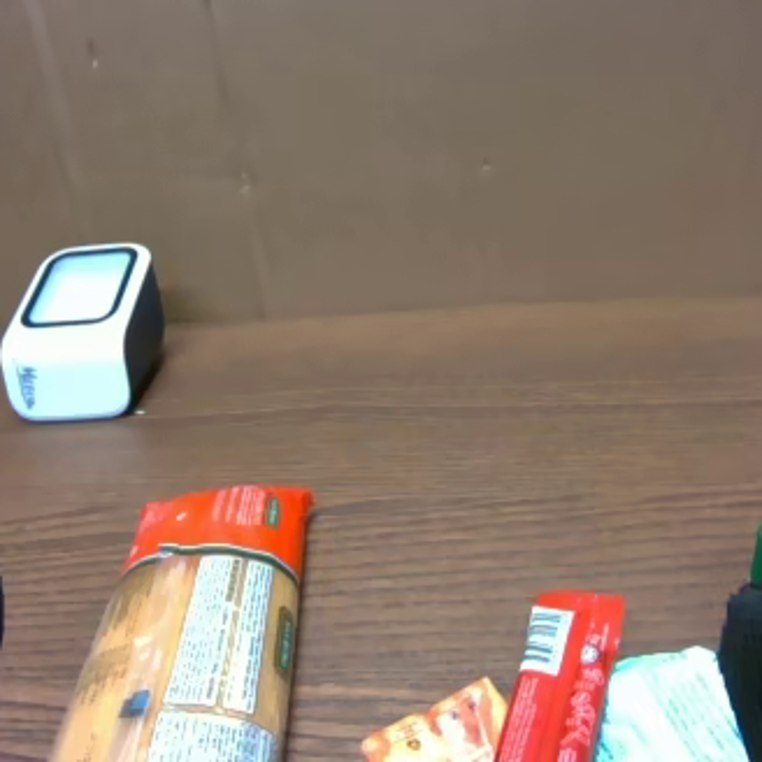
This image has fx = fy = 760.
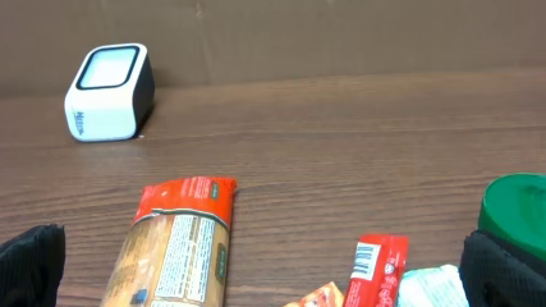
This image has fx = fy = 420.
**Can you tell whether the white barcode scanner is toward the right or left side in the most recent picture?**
left

